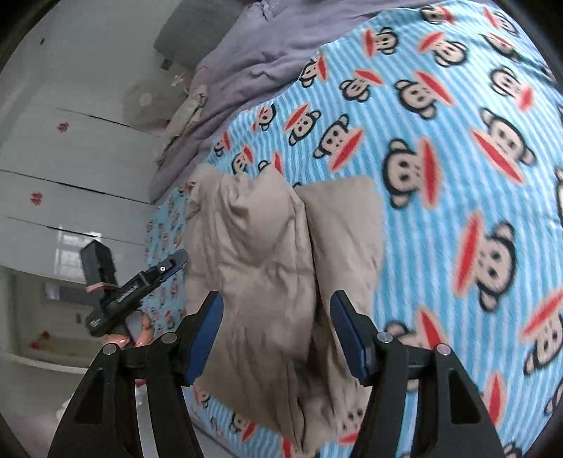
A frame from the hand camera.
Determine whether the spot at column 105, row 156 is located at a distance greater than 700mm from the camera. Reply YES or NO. YES
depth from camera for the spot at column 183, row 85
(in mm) The depth is 1447mm.
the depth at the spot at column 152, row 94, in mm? 1377mm or so.
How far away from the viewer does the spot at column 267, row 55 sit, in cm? That's 45.7cm.
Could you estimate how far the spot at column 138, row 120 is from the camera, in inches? It's roughly 59.1in from the lens.
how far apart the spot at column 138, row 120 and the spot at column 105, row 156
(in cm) Estimated: 48.2cm.
